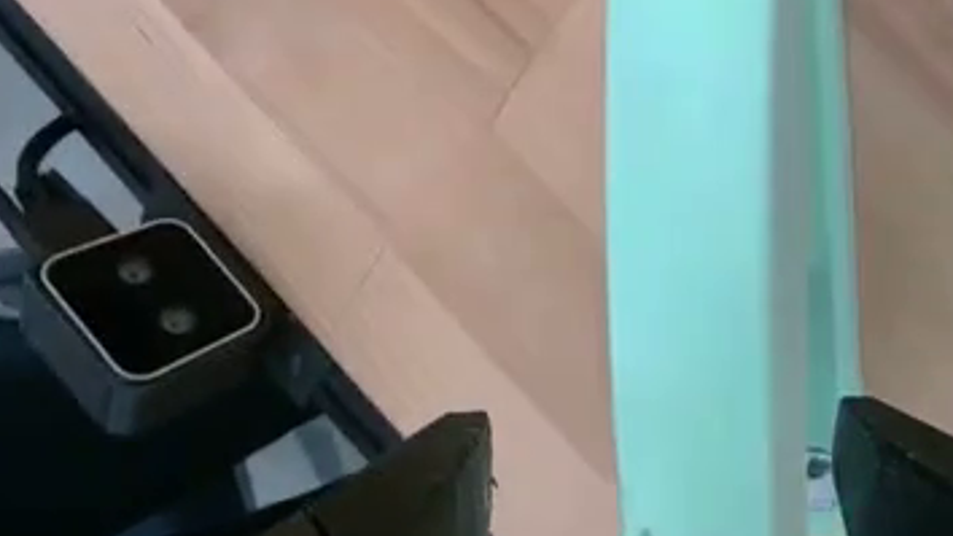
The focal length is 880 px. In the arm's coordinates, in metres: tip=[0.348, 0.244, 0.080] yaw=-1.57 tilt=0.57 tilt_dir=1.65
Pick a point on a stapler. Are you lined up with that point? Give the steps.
Stapler: at (730, 268)
Going straight down, the gripper lands at: (749, 351)
Gap right in the image ≈ -0.004 m
Gap up in the image ≈ 0.012 m
Image right, in the arm's axes = (cos(yaw), sin(yaw)) = (cos(-1.57), sin(-1.57)) = (0.001, -1.000)
Image up, in the arm's axes = (-sin(yaw), cos(yaw)) = (1.000, 0.001)
Move = gap right · image right + gap up · image up = -0.004 · (0.001, -1.000) + 0.012 · (1.000, 0.001) = (0.012, 0.004) m
Target = tip + move = (0.348, 0.244) + (0.012, 0.004) = (0.360, 0.248) m
Distance to move = √(0.012² + 0.004²) = 0.013 m
Lined up (within 0.02 m)? 0.013 < 0.02, so yes
